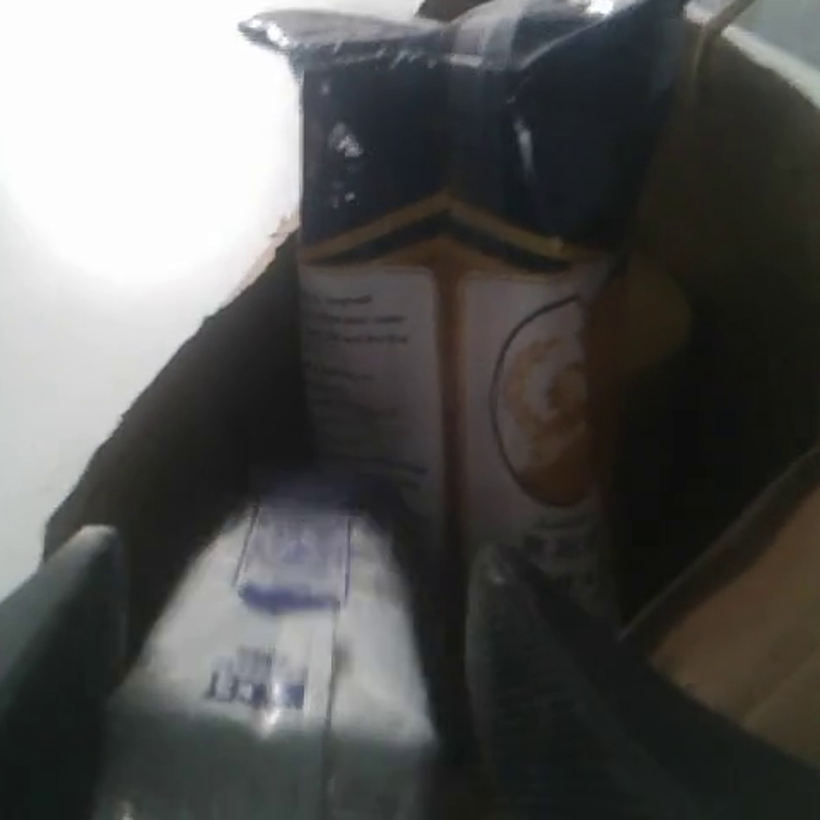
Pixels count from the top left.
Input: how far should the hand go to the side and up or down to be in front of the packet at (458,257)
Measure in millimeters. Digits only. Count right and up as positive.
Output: 32, 36
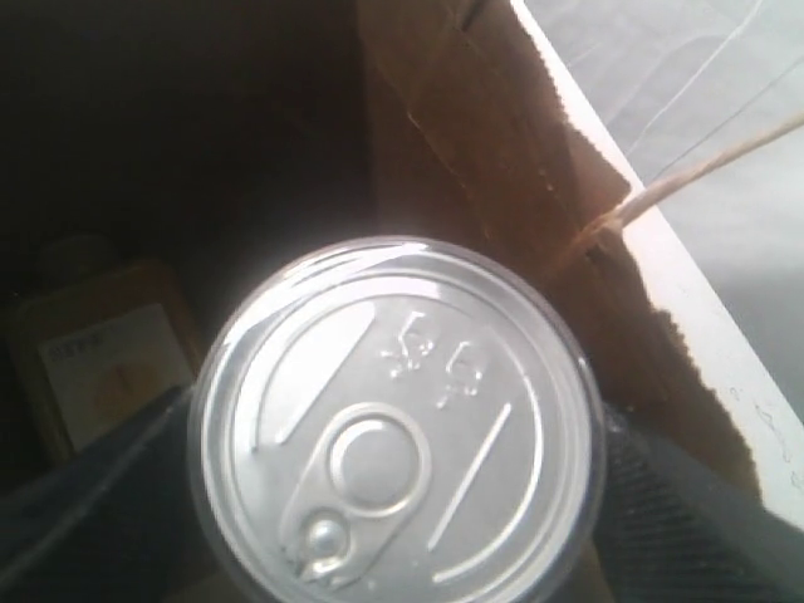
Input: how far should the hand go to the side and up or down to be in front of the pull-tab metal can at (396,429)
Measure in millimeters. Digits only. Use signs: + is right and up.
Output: 0, 21
